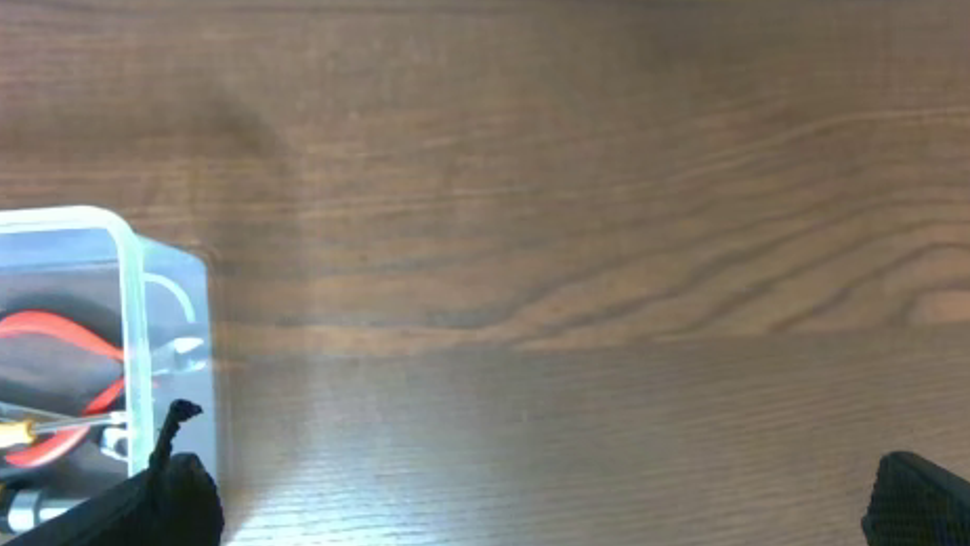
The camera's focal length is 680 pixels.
From fingertips to the red pliers, what's the distance, in cm? Leave out the unit.

32.7

